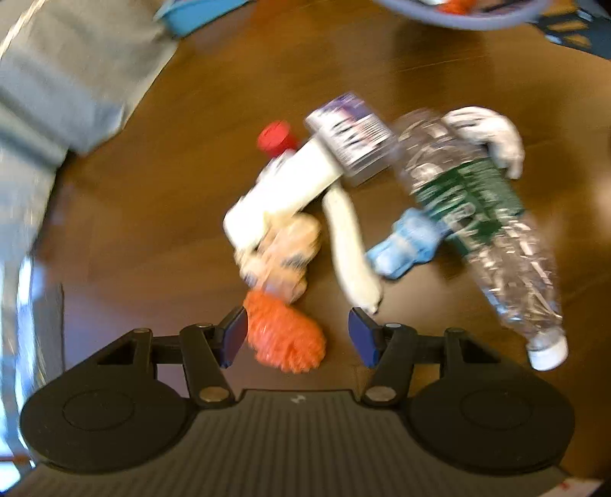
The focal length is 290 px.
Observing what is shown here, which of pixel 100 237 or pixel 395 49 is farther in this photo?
pixel 100 237

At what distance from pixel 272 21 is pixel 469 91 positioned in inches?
13.89

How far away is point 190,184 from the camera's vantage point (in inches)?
12.02

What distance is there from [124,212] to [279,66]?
0.990 feet

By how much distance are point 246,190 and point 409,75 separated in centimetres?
20.8

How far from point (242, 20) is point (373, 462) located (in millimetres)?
620

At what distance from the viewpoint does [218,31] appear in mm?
414

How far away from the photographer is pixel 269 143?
250mm

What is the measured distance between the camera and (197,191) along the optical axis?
0.973 feet

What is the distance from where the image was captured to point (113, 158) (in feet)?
1.415

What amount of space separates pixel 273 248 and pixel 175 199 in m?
0.178

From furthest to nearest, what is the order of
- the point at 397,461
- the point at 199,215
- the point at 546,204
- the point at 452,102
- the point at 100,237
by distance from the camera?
the point at 100,237, the point at 199,215, the point at 452,102, the point at 546,204, the point at 397,461

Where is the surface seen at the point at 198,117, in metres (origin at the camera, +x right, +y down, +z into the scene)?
(-0.153, -0.195, 0.339)

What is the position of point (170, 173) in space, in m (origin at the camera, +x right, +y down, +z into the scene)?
(-0.181, -0.110, 0.329)

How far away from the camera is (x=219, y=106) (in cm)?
32.8

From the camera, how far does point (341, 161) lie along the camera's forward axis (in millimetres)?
217

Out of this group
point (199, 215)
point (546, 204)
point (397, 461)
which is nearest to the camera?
point (397, 461)

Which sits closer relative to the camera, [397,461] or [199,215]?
[397,461]

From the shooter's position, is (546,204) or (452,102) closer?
(546,204)

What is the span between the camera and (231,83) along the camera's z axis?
33.3cm

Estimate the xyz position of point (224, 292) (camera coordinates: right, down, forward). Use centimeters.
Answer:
(-7.5, 3.1, 24.6)

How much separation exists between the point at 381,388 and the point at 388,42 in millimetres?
355

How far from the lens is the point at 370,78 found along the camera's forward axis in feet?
0.820
